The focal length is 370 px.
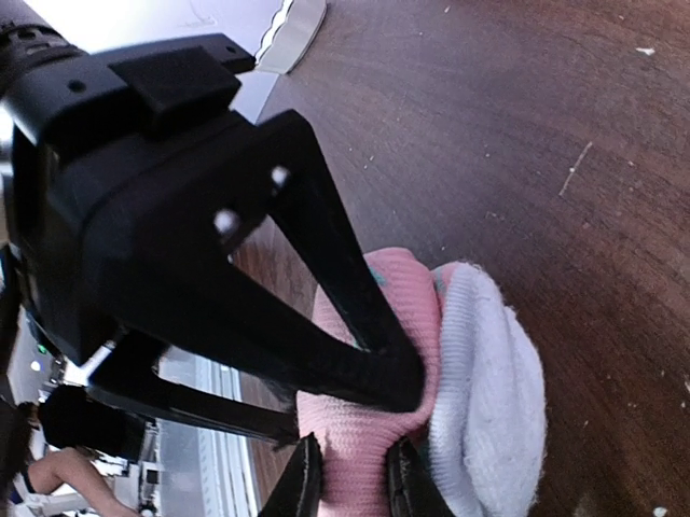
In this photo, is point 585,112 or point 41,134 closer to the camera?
point 41,134

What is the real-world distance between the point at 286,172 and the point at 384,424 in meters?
0.07

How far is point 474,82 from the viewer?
0.12 m

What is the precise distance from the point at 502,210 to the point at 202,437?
1.119 feet

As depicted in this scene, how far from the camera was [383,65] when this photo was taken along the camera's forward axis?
189mm

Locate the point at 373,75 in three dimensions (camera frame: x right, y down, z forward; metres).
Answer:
(0.013, -0.105, 0.195)

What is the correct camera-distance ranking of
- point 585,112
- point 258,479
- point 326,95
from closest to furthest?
1. point 585,112
2. point 258,479
3. point 326,95

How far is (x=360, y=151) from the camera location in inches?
7.30

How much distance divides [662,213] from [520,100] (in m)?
0.06

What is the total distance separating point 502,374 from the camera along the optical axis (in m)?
0.08

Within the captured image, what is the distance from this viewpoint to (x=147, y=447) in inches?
25.10

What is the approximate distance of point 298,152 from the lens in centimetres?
8.4

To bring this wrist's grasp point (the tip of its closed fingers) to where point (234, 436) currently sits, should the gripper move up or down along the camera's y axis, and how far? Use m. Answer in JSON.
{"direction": "down", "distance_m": 0.082}

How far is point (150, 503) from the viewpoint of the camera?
0.58m

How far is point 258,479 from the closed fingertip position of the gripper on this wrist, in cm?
14.6

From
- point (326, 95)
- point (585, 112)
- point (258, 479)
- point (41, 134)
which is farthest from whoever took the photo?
point (326, 95)

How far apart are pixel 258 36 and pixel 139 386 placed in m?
0.57

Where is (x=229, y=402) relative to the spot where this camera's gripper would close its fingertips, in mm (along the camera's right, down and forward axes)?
(-40, -8, 13)

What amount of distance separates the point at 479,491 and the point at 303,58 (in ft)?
1.29

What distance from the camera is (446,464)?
8.2 centimetres

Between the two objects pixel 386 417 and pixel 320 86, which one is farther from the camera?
pixel 320 86

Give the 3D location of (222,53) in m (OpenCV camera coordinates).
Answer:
(-0.031, -0.050, 0.077)

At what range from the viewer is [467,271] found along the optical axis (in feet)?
0.34

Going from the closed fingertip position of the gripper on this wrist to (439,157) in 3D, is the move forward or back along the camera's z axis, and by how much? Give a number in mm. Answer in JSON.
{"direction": "forward", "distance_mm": 39}

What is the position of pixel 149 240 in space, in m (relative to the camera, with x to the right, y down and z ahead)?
(-0.027, -0.002, 0.045)

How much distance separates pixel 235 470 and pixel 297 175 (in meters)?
0.24
